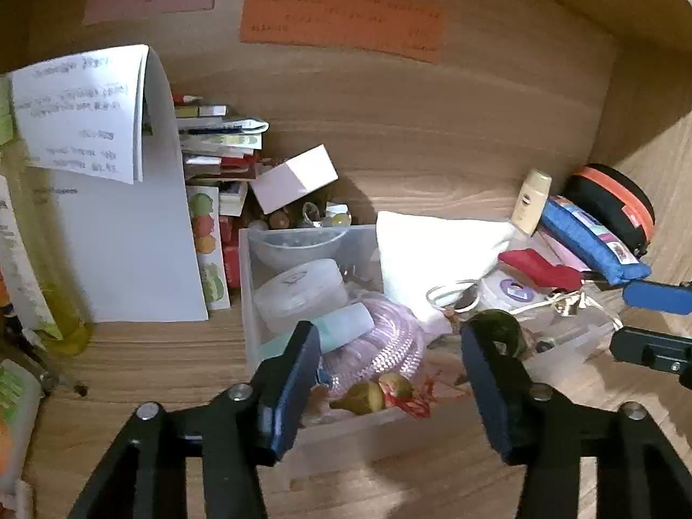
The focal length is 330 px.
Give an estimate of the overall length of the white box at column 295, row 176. 7.0 centimeters.
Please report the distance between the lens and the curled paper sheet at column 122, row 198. Looks like 16.7 centimeters.
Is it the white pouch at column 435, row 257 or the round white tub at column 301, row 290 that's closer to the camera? It looks like the round white tub is nearer.
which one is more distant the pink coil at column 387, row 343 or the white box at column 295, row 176 Probably the white box.
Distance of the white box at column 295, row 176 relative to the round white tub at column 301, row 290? It comes to 11.0 centimeters.
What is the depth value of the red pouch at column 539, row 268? That's 21.5 centimeters.
